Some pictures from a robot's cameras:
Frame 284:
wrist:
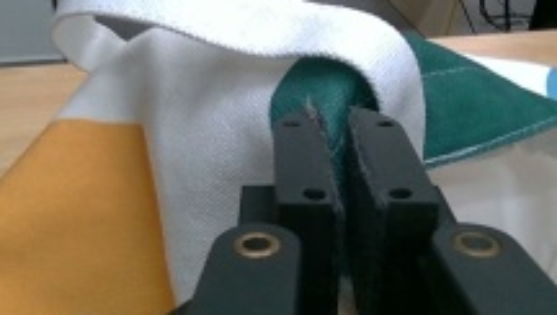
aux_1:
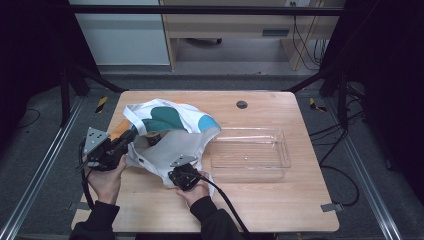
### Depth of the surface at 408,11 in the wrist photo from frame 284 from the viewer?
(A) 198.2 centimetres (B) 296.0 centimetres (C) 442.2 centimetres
(A)

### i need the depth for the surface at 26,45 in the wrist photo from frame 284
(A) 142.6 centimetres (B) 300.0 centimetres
(A)

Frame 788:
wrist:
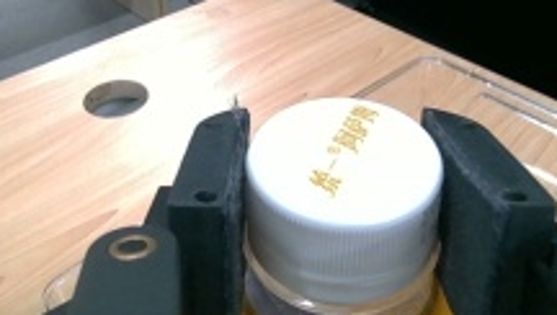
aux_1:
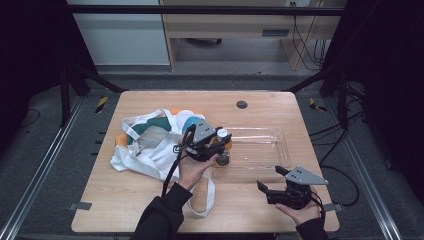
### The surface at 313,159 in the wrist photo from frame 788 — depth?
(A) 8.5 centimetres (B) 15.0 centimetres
(A)

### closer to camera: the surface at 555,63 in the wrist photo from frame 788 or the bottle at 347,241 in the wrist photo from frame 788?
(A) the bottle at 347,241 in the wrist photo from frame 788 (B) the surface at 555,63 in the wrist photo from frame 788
(A)

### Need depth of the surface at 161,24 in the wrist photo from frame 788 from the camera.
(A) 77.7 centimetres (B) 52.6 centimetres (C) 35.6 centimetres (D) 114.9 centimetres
(B)

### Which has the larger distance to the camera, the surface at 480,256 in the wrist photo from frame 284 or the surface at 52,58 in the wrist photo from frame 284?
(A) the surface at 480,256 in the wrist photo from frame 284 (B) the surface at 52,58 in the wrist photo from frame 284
(B)

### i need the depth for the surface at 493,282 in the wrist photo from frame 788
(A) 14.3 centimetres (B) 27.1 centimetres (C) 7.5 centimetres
(C)

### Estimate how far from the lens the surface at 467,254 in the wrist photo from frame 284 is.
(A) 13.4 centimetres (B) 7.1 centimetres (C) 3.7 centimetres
(B)

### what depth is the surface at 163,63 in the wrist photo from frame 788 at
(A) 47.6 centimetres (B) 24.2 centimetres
(A)

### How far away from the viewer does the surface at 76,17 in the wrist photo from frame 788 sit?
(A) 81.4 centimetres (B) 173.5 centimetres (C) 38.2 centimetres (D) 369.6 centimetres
(B)

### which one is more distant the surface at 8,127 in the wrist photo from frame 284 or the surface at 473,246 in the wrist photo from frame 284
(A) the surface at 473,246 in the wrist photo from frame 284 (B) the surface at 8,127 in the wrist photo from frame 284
(B)

